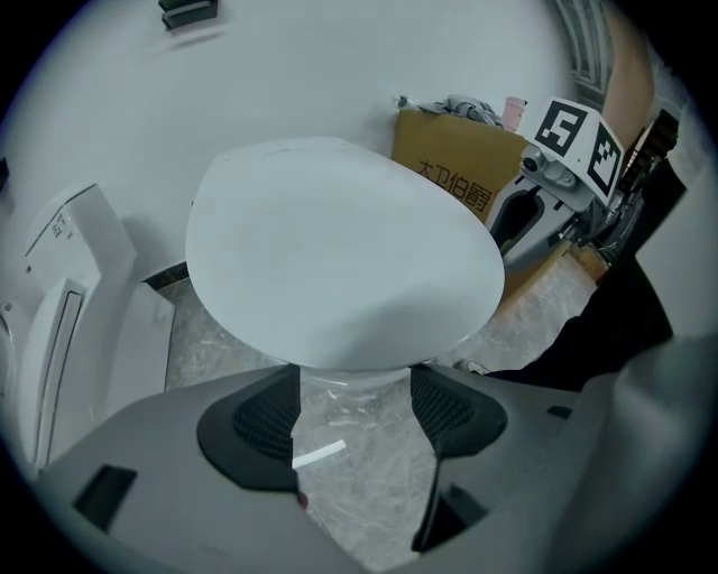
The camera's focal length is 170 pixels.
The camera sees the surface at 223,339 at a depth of 503 mm.
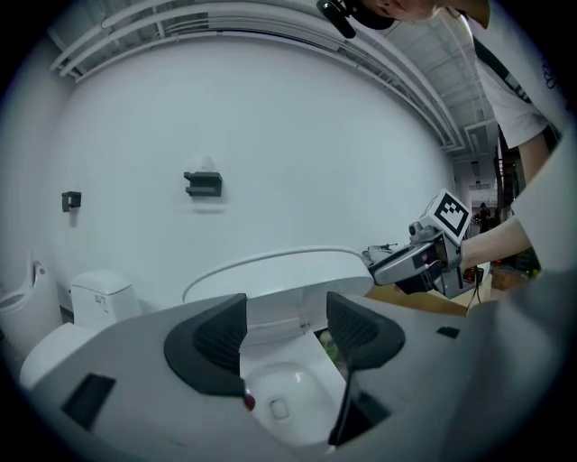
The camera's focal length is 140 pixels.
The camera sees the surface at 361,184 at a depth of 910 mm.
